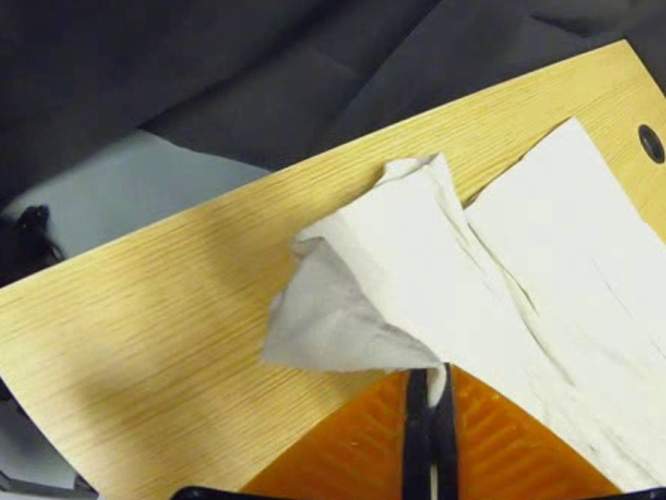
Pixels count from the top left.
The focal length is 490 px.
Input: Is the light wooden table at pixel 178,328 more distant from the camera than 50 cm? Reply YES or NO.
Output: NO
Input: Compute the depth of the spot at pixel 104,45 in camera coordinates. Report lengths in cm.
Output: The spot at pixel 104,45 sits about 49.3 cm away.
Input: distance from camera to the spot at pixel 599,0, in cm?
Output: 43.3 cm or so.
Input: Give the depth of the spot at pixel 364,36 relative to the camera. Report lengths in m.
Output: Roughly 0.618 m from the viewpoint.
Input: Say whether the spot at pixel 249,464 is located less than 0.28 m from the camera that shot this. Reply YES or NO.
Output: YES
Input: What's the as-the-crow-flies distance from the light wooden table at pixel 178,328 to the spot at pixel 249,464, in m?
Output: Roughly 0.083 m.
